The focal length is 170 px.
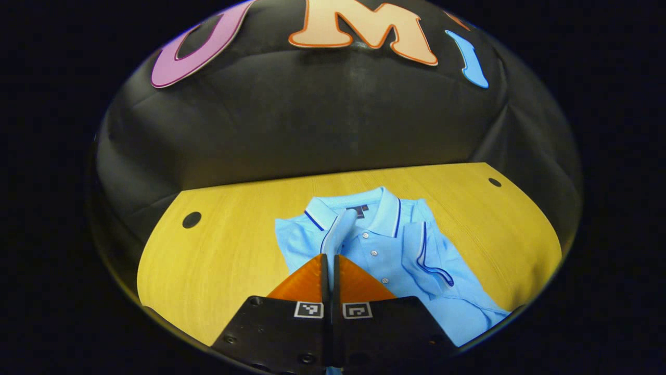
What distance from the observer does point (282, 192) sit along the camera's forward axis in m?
0.34

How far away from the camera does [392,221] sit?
251mm

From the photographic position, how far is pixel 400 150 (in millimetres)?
370

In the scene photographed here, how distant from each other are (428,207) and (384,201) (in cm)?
8.6

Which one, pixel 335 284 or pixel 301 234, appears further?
pixel 301 234

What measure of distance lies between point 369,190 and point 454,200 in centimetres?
19.6

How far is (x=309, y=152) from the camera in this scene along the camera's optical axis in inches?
13.32

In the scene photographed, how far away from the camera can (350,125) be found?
1.007ft

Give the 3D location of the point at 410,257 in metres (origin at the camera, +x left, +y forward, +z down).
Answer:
(-0.105, 0.191, 0.100)

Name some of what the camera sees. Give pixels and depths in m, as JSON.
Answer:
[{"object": "shirt", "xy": [395, 245], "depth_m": 0.216}]

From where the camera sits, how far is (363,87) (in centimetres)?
25.0

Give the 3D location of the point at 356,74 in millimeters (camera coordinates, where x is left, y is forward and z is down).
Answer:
(-43, 228, -245)

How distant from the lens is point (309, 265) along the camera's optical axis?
4.81 inches

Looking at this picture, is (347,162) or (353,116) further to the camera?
(347,162)

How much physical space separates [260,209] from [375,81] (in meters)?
0.36

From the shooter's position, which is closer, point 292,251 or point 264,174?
point 292,251

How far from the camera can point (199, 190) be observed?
1.132 ft

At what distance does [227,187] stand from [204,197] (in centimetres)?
6.9
